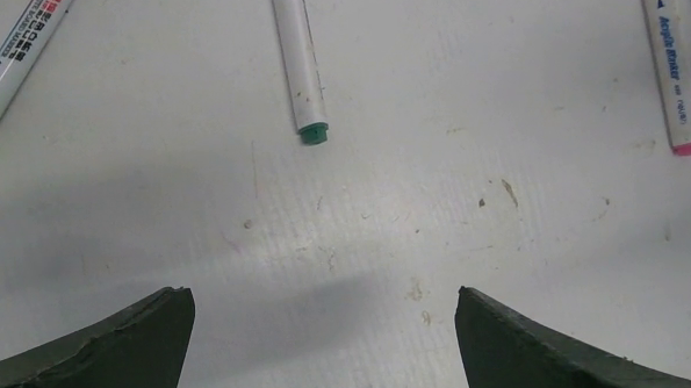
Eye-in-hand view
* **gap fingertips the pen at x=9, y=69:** 0.138 metres.
